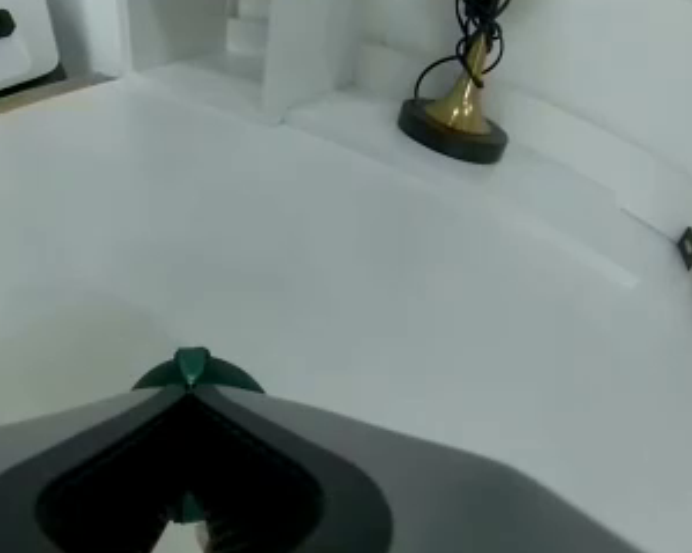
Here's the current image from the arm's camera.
Check whether the surface at (399, 3) lies at a greater depth than the surface at (378, 468).
Answer: yes
How much is the distance from the surface at (200, 49) to the surface at (325, 79)? (Unit: mm)
Answer: approximately 267 millimeters
Tell me the distance from the camera to the surface at (170, 91). (Unit: mm)
Answer: approximately 384 millimeters
How much extra depth does the surface at (200, 49) have over the surface at (406, 475)? (Unit: mm)
Answer: approximately 422 millimeters
From this vantage point, how far off is the surface at (325, 79)? (Unit: mm)
Answer: approximately 428 millimeters
Quick one: depth of the surface at (19, 429)? (Unit: mm)
Answer: approximately 58 millimeters
